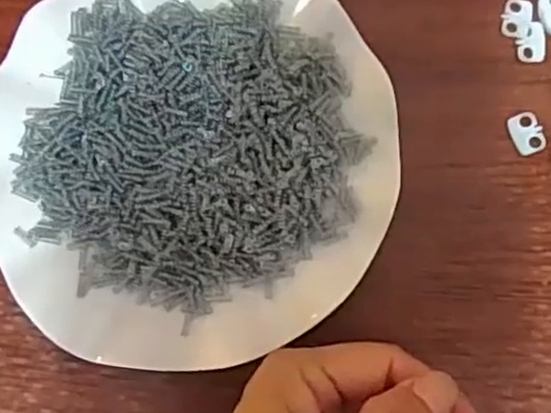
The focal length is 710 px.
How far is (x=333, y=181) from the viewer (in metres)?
0.310

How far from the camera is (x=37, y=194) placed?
0.311m

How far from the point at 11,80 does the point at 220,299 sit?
13.9cm

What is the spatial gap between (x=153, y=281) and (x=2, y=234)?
7.0cm

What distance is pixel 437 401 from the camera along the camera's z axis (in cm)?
25.2

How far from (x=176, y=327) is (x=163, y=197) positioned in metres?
0.058

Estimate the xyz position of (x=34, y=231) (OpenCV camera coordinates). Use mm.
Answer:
(-109, 11, 310)

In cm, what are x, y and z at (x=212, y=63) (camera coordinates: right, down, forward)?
(-2.9, -6.5, 31.8)

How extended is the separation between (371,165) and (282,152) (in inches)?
1.53

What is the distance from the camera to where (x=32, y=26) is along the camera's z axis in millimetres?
317

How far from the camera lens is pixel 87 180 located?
31.3 cm

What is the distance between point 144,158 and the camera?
317mm

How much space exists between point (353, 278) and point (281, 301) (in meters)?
0.032

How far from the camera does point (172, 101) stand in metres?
0.317

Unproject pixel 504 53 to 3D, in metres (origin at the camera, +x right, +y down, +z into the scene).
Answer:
(0.105, -0.071, 0.331)

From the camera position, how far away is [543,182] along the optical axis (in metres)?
0.327

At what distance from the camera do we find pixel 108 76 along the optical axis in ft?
1.046

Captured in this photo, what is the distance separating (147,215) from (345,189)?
0.290ft
